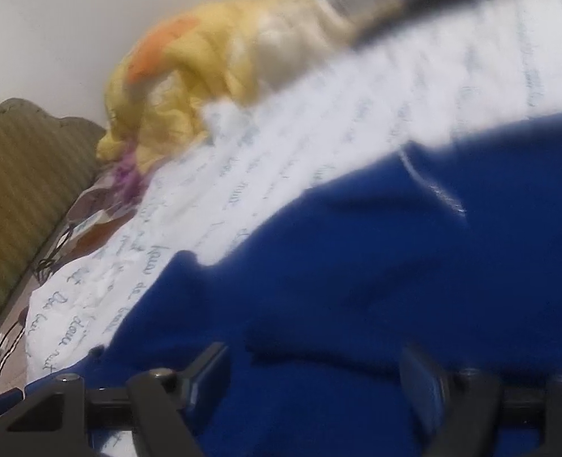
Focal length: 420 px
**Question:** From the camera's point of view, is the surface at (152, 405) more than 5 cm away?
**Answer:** yes

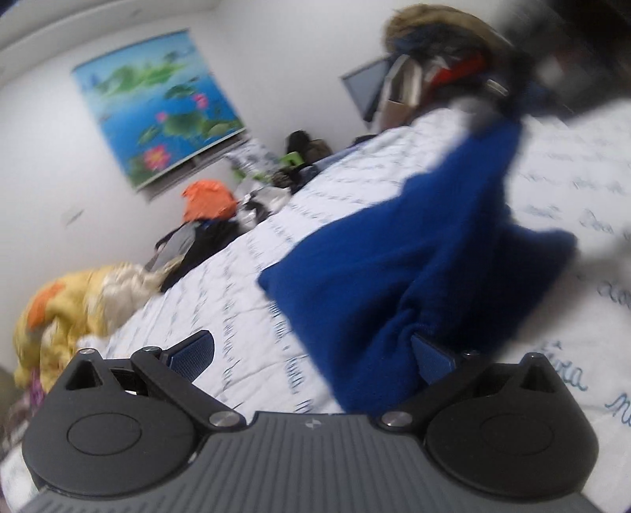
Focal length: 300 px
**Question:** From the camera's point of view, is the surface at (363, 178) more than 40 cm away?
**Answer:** yes

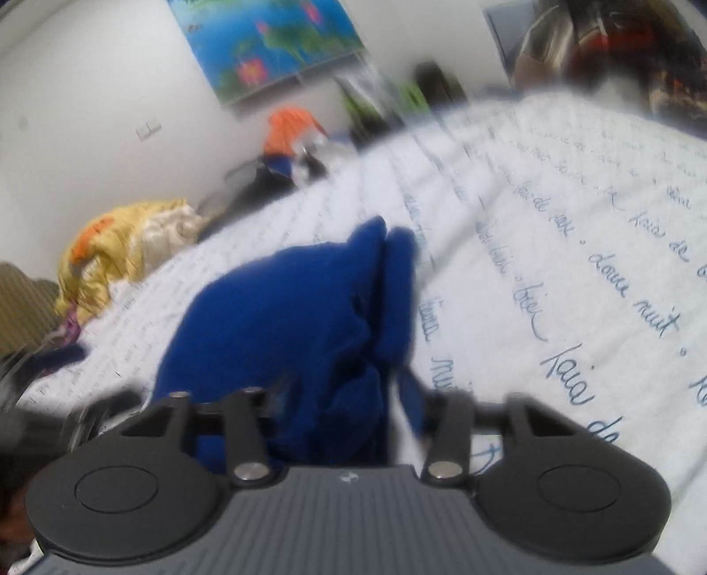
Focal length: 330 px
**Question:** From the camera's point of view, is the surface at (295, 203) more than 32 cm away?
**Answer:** yes

